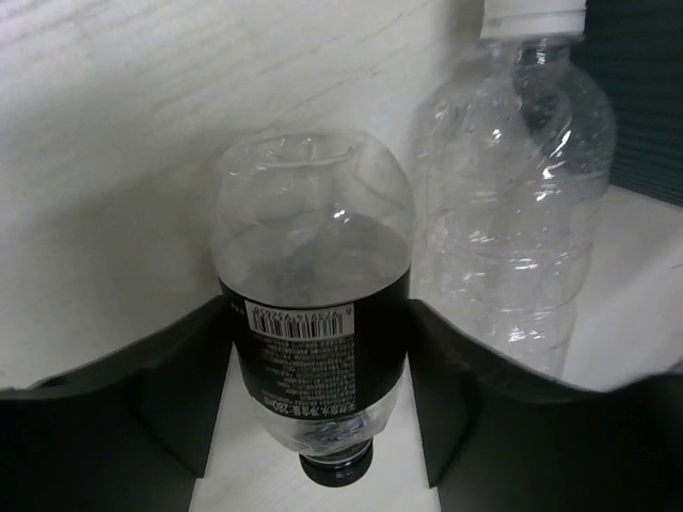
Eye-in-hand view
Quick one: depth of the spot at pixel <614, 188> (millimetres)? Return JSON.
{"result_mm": 250}
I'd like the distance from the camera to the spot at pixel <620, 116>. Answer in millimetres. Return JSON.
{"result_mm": 148}
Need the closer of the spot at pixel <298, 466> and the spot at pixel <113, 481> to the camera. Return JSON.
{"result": "spot at pixel <113, 481>"}
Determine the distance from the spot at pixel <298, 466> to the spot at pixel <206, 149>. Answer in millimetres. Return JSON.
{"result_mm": 167}
